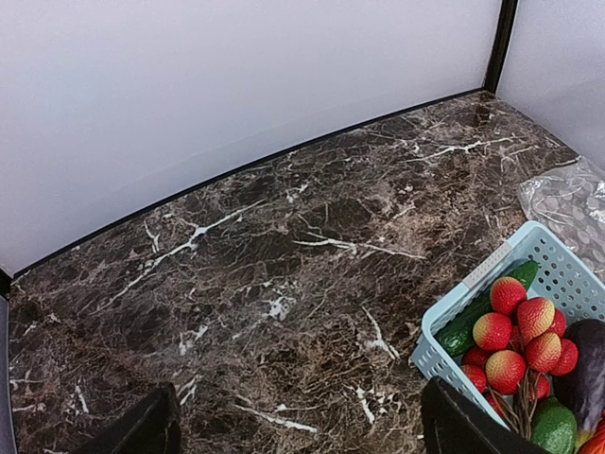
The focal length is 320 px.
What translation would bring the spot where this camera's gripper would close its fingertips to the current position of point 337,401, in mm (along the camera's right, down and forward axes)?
(40, 116, 193)

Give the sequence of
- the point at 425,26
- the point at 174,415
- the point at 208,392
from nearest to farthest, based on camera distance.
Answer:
the point at 174,415 < the point at 208,392 < the point at 425,26

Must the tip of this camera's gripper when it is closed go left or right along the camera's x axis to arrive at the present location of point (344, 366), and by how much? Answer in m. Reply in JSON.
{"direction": "right", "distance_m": 0.049}

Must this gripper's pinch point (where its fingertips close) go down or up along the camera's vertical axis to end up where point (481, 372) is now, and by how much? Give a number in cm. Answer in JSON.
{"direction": "down", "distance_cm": 7.6}

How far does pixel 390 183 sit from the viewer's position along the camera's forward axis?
1.546ft

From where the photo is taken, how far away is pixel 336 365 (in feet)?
1.017

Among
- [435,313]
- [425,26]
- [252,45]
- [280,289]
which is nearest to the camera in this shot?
[435,313]

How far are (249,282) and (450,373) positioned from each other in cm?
24.5

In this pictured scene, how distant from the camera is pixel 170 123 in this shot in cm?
43.0

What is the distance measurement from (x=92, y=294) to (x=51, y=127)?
236mm

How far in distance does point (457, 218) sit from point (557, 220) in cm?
18.7

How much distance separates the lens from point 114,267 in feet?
1.338

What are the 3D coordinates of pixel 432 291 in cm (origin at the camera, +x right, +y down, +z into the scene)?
(16.2, 7.5, 35.4)

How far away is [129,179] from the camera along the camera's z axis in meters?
0.451

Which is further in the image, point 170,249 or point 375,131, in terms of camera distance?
point 375,131

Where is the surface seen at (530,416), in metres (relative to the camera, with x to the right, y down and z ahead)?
(0.213, 0.170, 0.203)

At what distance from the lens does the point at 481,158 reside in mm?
500

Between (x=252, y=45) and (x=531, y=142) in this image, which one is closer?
(x=252, y=45)

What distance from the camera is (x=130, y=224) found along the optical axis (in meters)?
0.456

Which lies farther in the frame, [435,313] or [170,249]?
[170,249]

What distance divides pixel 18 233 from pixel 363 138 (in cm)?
61.2

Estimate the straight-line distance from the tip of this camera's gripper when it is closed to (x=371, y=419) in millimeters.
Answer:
232

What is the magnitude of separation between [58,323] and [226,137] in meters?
0.377

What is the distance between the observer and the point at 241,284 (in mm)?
380

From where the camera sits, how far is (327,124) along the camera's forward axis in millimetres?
570

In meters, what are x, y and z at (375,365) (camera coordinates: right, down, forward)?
(0.084, 0.141, 0.306)

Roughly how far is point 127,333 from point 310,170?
1.155ft
